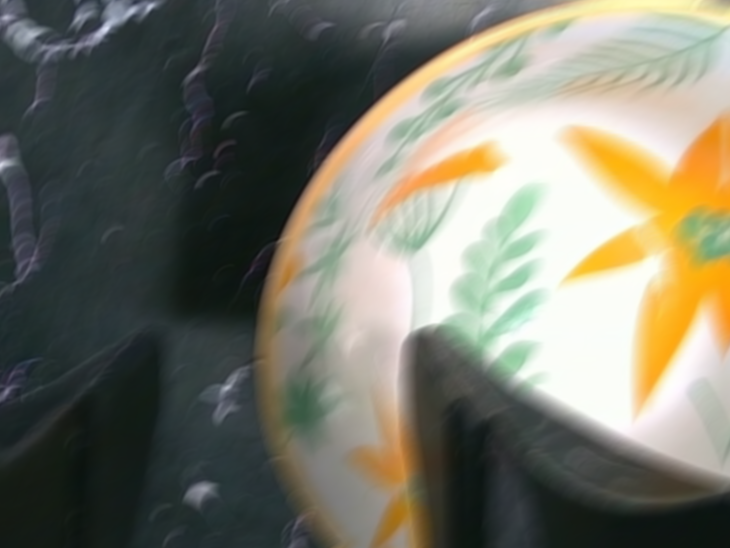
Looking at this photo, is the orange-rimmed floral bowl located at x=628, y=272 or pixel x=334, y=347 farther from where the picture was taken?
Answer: orange-rimmed floral bowl located at x=628, y=272
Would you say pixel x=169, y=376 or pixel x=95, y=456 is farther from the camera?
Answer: pixel x=169, y=376
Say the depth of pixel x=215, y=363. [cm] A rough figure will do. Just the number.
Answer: 20
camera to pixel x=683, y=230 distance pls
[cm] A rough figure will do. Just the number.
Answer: 17
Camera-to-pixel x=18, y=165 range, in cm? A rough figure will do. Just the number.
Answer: 19
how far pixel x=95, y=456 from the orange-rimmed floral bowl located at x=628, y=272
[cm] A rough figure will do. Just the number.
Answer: 12
